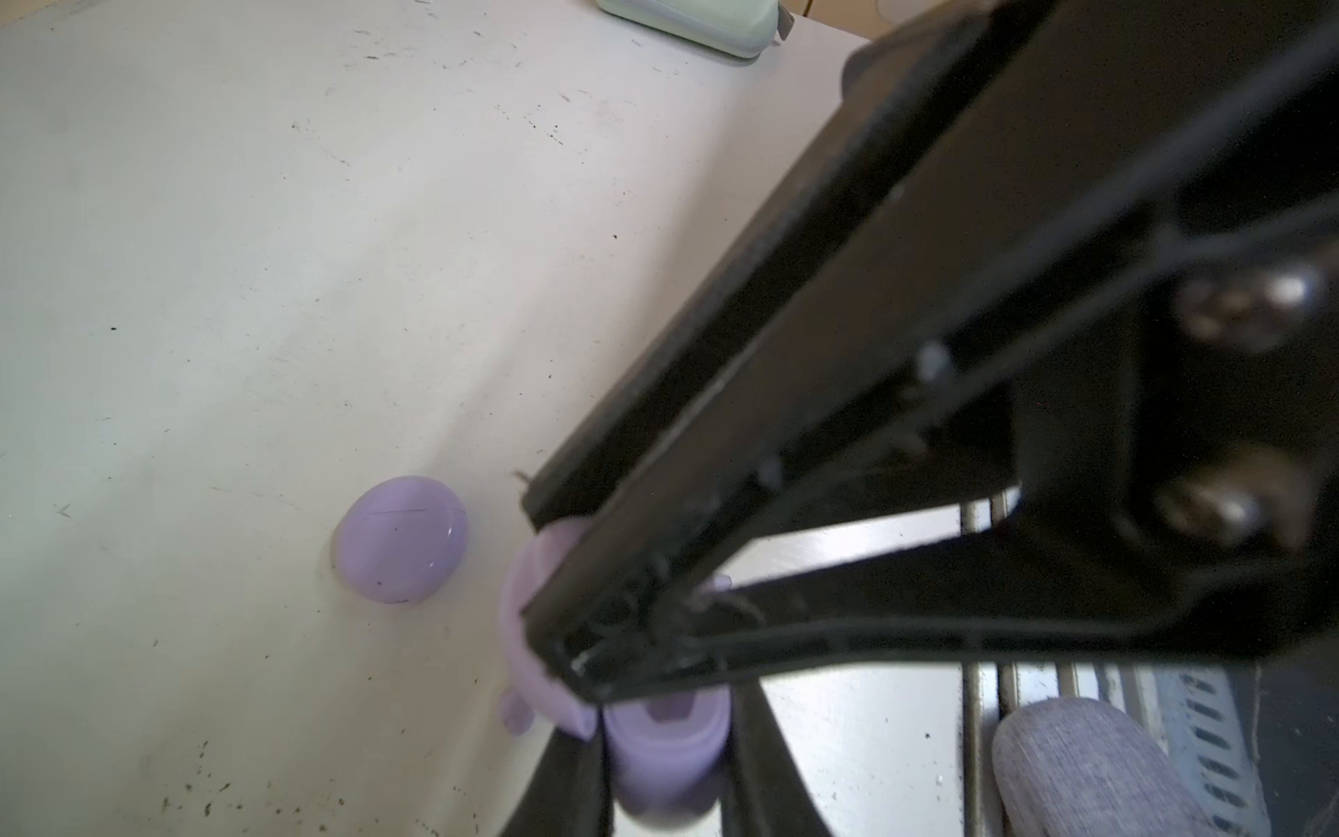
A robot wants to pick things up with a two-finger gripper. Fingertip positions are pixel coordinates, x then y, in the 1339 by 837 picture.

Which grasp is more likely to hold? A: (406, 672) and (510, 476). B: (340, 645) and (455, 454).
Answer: B

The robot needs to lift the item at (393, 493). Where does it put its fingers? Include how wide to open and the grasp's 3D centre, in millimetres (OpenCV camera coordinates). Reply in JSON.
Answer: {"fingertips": [[337, 617], [473, 476]], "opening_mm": 72, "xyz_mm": [-113, 51, 205]}

